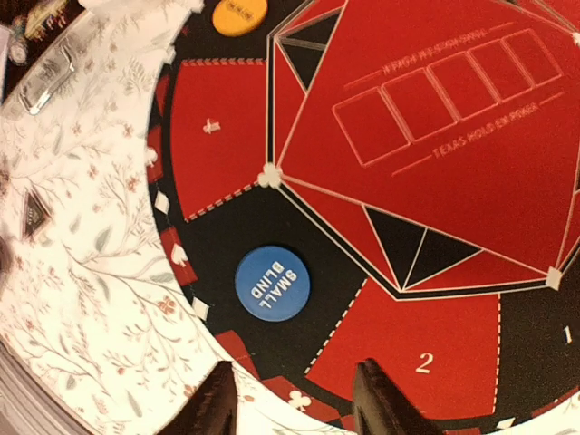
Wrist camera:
Depth reading at the blue disc at pixel [265, 282]?
A) 19.3 cm
B) 100.4 cm
C) 33.5 cm
D) 58.0 cm
Answer: A
Which has more distance from the camera: the spot at [130, 83] or the spot at [447, 303]?
A) the spot at [130, 83]
B) the spot at [447, 303]
Answer: A
Pick the farther one: the spot at [532, 320] or the spot at [400, 48].
A) the spot at [532, 320]
B) the spot at [400, 48]
Answer: B
Can you tell how far the mat at pixel [426, 208] is from the camera?
A) 42.5 cm
B) 11.4 cm
C) 17.7 cm
D) 27.4 cm
Answer: C
Estimate the distance between the camera and the spot at [195, 37].
A) 23.1 cm
B) 11.4 cm
Answer: A
In terms of distance to the camera, which is greater: the spot at [259, 91] or the spot at [417, 381]?
A) the spot at [259, 91]
B) the spot at [417, 381]
Answer: A
What is the distance between the mat at pixel [426, 208] and the blue disc at pixel [265, 282], measured point to point?
A) 11.1 cm
B) 23.5 cm
Answer: A
